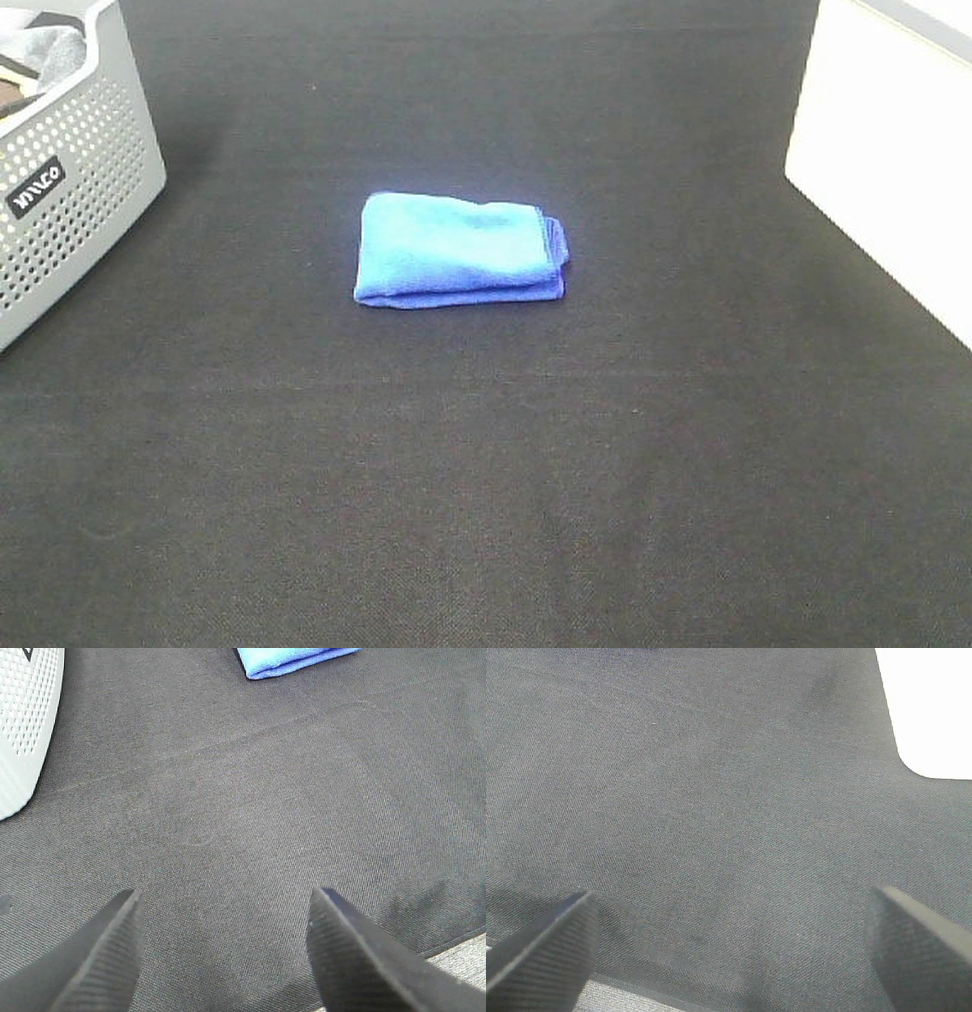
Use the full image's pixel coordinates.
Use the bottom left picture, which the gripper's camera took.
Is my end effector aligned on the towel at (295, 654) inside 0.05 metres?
No
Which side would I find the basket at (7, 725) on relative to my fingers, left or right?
Left
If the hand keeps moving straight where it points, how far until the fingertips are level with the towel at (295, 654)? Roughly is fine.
Roughly 17 inches
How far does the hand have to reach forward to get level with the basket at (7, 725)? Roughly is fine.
Roughly 10 inches
